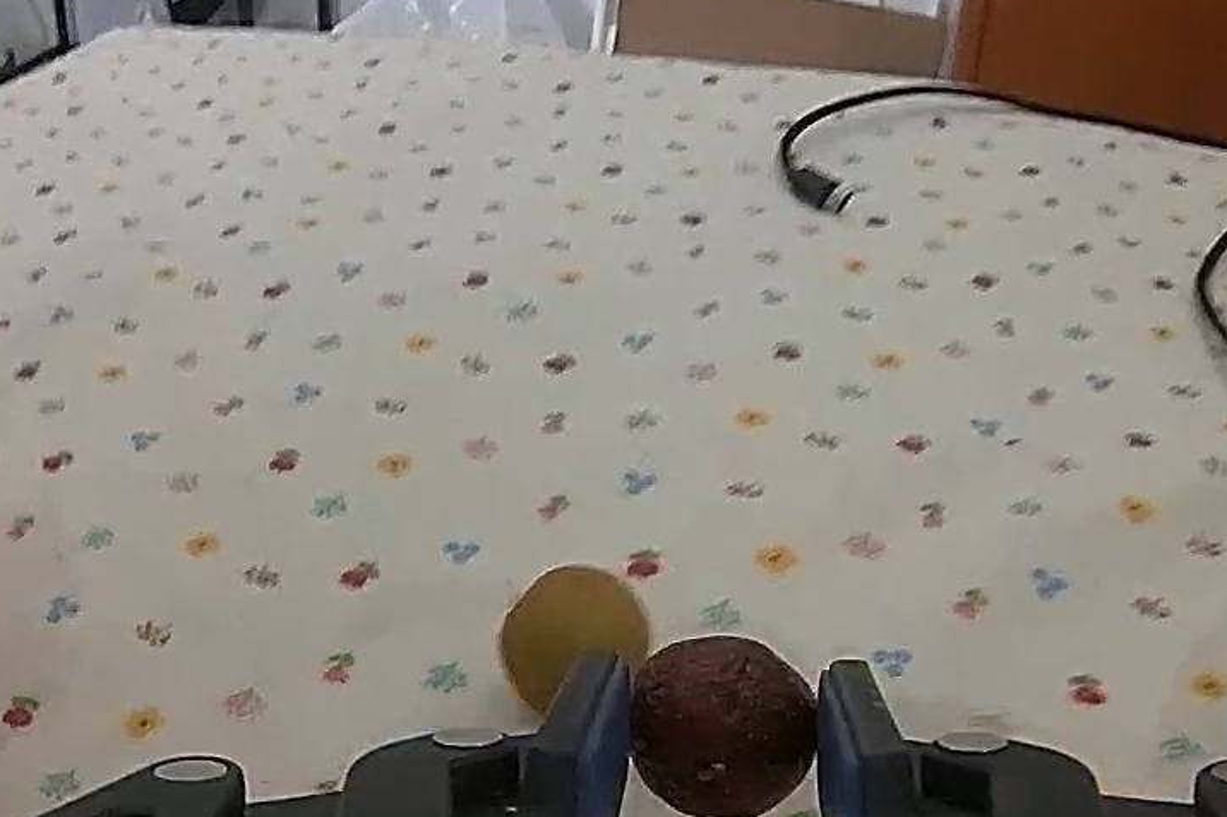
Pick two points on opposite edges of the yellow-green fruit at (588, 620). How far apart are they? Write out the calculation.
Actual span ≈ 2.5 cm
Opposite edges: (502, 665), (636, 596)
Apparent span = √((636 - 502)² + (665 - 596)²) = 151 px
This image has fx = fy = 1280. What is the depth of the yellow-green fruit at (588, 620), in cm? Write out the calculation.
Distance = focal length · actual span / apparent span = 1280 · 2.5 / 151 = 21.2 cm
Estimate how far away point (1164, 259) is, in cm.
37.1
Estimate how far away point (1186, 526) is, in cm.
26.2
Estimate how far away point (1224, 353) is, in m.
0.32
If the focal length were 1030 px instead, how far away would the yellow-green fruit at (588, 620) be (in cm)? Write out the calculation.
Distance = focal length · actual span / apparent span = 1030 · 2.5 / 151 = 17.1 cm
